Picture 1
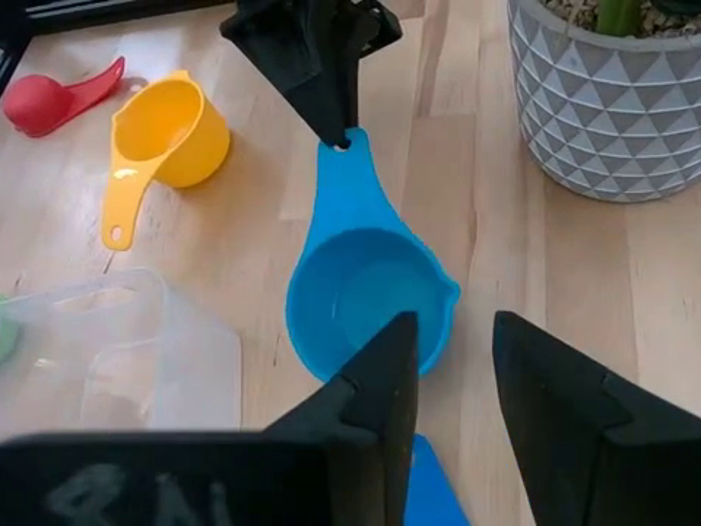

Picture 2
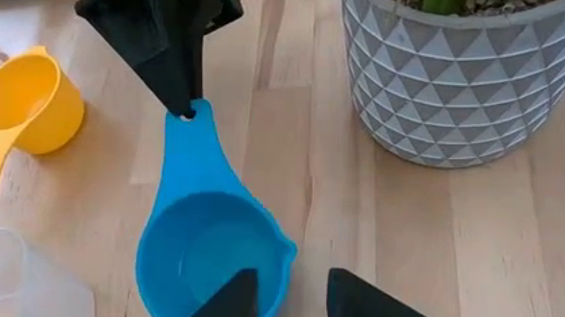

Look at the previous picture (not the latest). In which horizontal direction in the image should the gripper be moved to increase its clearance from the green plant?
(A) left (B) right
(A) left
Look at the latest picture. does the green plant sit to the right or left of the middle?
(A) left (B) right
(B) right
